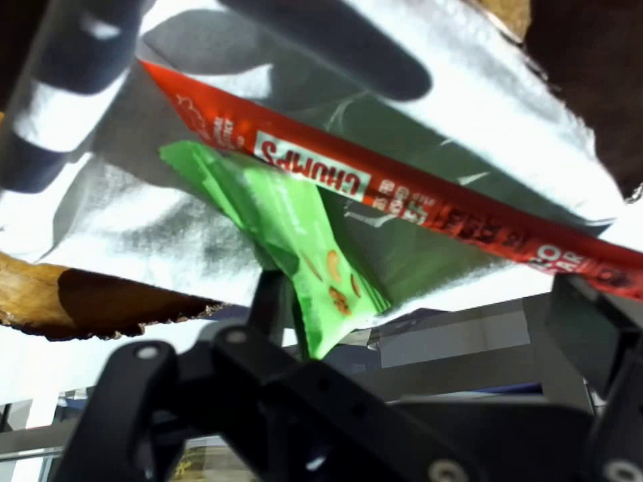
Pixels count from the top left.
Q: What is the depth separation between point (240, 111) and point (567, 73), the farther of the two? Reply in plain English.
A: The camera's distance to point (567, 73) is greater than its distance to point (240, 111) by 52 mm.
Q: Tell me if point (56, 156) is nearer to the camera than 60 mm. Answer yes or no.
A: no
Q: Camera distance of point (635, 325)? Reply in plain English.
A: In this image, the depth of point (635, 325) is roughly 125 mm.
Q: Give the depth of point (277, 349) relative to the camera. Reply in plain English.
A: In camera coordinates, point (277, 349) has a depth of 111 mm.
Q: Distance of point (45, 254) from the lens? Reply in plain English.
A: Along the camera's viewing axis, point (45, 254) is 163 mm out.
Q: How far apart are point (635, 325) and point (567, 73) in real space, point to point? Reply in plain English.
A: Point (635, 325) and point (567, 73) sit about 126 mm from each other.
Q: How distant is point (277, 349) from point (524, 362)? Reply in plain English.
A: Point (277, 349) lies at a distance from point (524, 362) of about 572 mm.
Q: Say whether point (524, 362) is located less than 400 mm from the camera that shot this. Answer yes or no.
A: no
